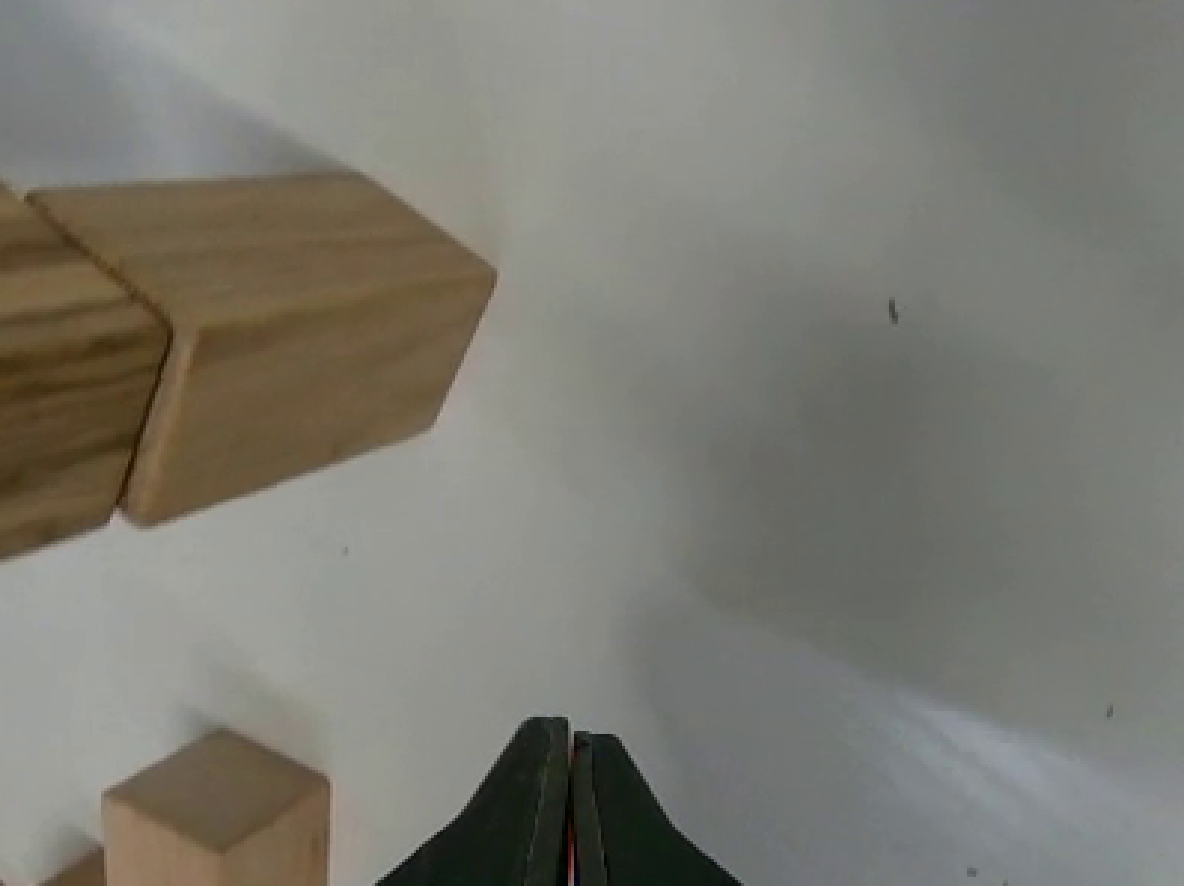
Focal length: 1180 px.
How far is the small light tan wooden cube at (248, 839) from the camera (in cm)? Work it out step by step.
True size ≈ 4.0 cm
Edge pixels: (105, 839), (328, 839)
Size in pixels = 328 - 105 = 223 px
Depth = focal length · true size / size in pixels = 1180 · 4.0 / 223 = 21.2 cm
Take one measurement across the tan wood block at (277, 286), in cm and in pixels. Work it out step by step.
True size ≈ 3.8 cm
Edge pixels: (247, 182), (329, 461)
Size in pixels = √((329 - 247)² + (461 - 182)²) = 291 px
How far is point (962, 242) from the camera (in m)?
0.138
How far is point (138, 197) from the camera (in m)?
0.139
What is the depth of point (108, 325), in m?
0.119
